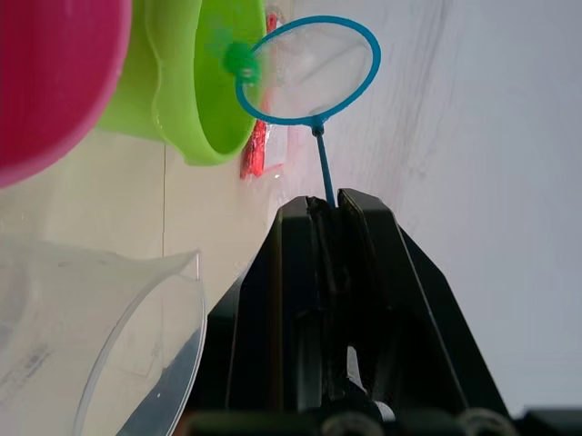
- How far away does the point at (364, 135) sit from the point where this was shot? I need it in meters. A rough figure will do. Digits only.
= 0.66
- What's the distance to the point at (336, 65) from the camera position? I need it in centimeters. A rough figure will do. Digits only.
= 18
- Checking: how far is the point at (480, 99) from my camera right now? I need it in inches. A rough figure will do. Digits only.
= 23
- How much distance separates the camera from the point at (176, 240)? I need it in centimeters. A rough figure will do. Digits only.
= 34
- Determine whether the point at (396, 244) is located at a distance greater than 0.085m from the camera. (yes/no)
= No
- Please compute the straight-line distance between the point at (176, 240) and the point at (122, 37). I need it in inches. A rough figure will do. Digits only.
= 9
